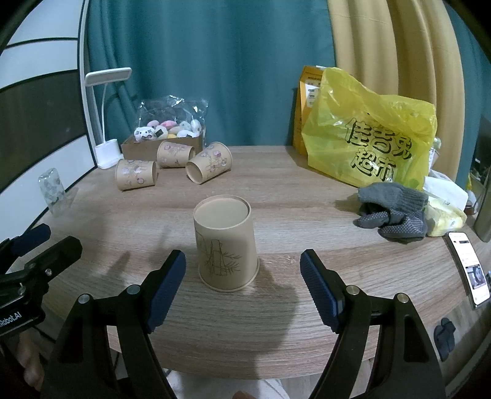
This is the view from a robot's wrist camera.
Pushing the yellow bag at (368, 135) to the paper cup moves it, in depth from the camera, closer
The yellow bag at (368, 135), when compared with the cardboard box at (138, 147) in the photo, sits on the right.
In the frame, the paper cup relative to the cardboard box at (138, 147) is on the right.
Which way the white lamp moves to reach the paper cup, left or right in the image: right.
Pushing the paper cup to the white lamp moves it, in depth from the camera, farther
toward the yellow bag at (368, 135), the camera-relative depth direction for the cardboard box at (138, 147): closer
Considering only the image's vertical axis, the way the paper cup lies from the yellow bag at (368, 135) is down.
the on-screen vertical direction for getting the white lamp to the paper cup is down
